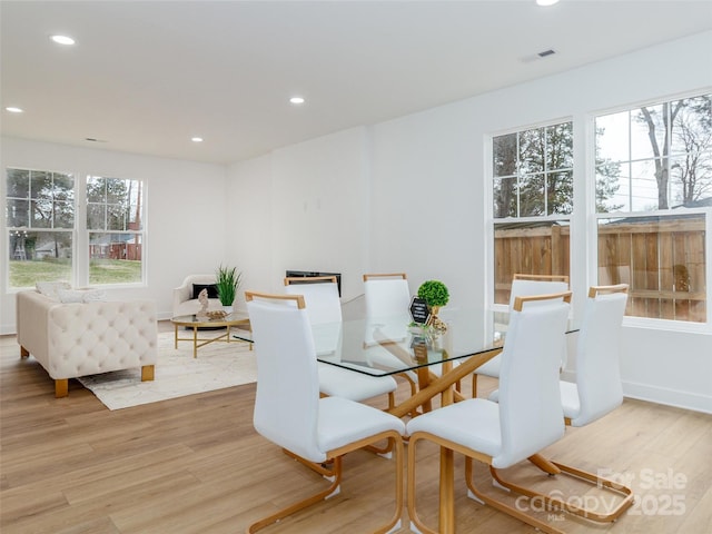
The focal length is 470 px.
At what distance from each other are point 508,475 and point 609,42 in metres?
3.19

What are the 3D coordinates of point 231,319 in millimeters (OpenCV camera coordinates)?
(-1433, 610, 5449)

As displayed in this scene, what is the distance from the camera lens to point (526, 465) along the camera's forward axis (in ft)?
8.37

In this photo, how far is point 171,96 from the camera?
476cm

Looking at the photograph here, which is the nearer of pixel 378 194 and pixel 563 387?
pixel 563 387

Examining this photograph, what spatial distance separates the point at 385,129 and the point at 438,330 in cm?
370

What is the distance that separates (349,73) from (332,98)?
695 millimetres

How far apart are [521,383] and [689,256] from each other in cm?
283

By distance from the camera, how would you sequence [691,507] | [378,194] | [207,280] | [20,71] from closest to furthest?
[691,507] → [20,71] → [378,194] → [207,280]

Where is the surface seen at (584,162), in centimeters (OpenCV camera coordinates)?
(198, -90, 408)

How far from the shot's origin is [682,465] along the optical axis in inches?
100

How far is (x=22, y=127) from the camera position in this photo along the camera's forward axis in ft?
19.6

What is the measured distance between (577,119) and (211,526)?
406 centimetres

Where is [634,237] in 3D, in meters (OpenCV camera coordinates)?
(2.28, -0.24, 3.86)

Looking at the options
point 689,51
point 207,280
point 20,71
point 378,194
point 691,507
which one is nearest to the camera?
point 691,507

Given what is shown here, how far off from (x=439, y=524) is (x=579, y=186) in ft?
10.7

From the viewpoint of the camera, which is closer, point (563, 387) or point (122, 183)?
point (563, 387)

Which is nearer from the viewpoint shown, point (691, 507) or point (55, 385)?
point (691, 507)

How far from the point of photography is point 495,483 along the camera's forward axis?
2.33 m

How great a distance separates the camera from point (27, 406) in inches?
139

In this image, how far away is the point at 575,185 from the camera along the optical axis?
413 centimetres

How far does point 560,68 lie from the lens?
13.4ft

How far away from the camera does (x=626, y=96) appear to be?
3.79m
